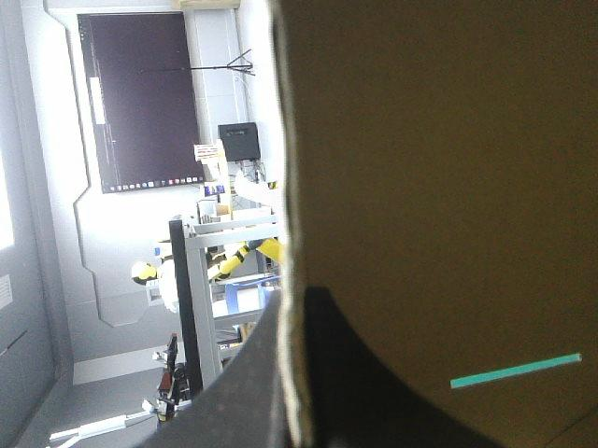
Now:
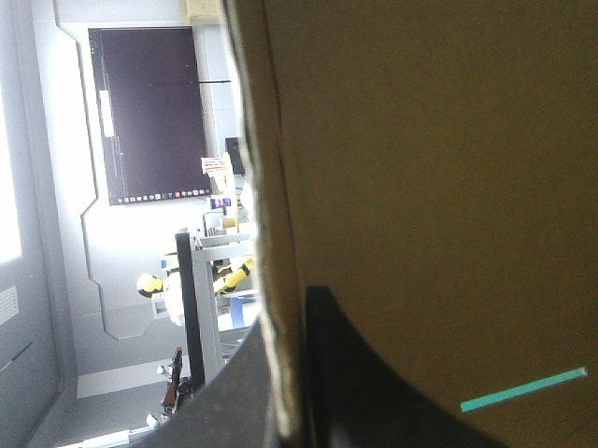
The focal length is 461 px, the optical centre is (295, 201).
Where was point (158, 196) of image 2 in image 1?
[151, 184]
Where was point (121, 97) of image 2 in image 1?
[111, 84]
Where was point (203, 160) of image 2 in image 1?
[195, 147]
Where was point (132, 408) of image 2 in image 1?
[128, 394]
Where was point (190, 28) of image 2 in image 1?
[181, 13]
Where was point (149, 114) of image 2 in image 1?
[140, 101]
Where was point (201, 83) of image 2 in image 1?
[193, 69]
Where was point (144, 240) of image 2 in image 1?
[137, 228]
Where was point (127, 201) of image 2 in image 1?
[120, 189]
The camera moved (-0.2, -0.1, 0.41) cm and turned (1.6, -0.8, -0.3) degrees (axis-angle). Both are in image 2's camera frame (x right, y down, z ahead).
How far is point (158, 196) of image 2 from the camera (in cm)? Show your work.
Match in image 1: (151, 184)
Lens distortion: small
Corrected for the turn = (151, 184) rotated by (-1.6, 0.8, 0.3) degrees = (158, 196)
Disparity in x = 158 - 158 = 0 px, too small to triangulate
Depth by eye ≈ 471.5 cm
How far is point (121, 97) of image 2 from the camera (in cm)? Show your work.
Match in image 1: (111, 84)
Lens distortion: small
Corrected for the turn = (111, 84) rotated by (-1.6, 0.8, 0.3) degrees = (120, 97)
Disparity in x = 120 - 121 = -1 px, too small to triangulate
Depth by eye ≈ 453.0 cm
